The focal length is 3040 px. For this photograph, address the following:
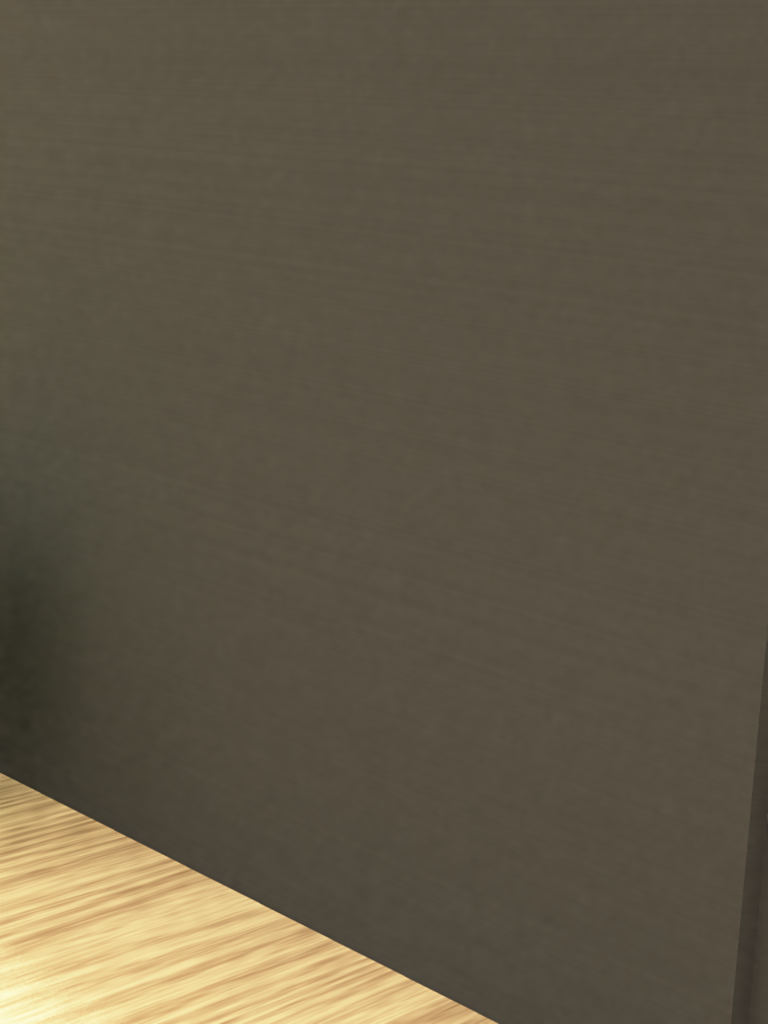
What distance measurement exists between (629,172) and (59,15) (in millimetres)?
225

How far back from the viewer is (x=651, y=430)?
497 millimetres

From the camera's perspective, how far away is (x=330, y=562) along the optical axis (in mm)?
584

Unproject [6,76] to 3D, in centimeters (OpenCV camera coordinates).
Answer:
(-8.8, -10.2, 71.2)

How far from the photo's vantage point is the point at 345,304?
0.580 metres

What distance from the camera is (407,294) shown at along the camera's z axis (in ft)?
1.842

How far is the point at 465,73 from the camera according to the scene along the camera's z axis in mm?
545

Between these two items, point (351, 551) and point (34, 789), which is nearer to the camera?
point (351, 551)

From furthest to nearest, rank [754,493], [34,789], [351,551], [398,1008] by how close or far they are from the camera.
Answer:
1. [34,789]
2. [351,551]
3. [398,1008]
4. [754,493]

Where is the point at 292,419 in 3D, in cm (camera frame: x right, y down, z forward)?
(-1.8, -1.8, 59.7)

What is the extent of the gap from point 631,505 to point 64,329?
0.219 metres

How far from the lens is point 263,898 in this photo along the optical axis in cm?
60.6

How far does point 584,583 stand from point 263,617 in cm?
11.0

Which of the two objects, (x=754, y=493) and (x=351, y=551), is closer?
(x=754, y=493)

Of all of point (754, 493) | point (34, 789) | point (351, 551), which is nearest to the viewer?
point (754, 493)

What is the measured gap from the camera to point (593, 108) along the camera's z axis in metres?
0.512

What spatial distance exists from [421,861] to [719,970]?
0.088 metres

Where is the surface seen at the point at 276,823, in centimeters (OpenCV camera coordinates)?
(-2.1, 6.2, 60.1)

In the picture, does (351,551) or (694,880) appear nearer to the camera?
(694,880)

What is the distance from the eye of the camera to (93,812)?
2.200 feet

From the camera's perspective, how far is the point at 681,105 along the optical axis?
0.491 meters

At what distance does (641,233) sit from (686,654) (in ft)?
0.229
